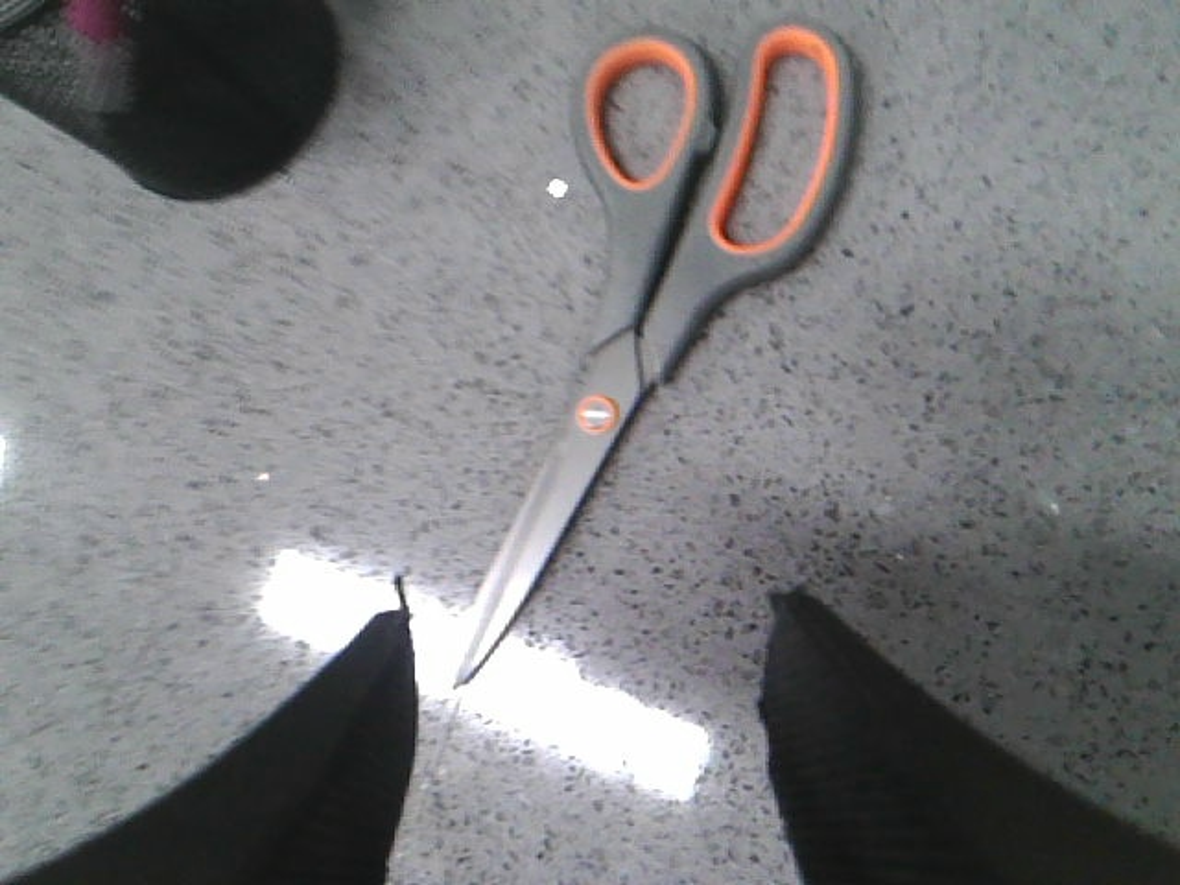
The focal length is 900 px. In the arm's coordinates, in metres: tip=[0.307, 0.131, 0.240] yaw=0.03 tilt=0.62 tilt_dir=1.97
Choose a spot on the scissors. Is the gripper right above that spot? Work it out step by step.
Scissors: pixel (677, 262)
Going straight down, the gripper lands at: (719, 640)
Offset right in the picture ≈ -0.003 m
Offset up in the picture ≈ 0.098 m
Picture right, in the arm's axes = (cos(yaw), sin(yaw)) = (cos(0.03), sin(0.03)) = (1.000, 0.030)
Picture up, in the arm's axes = (-sin(yaw), cos(yaw)) = (-0.030, 1.000)
Move = offset right × picture right + offset up × picture up = -0.003 × (1.000, 0.030) + 0.098 × (-0.030, 1.000) = (-0.006, 0.098) m
Goal = tip + move = (0.307, 0.131) + (-0.006, 0.098) = (0.301, 0.229) m
Distance to move = √((-0.006)² + 0.098²) = 0.098 m
Lined up (within 0.02 m)? 0.098 ≥ 0.02, so no
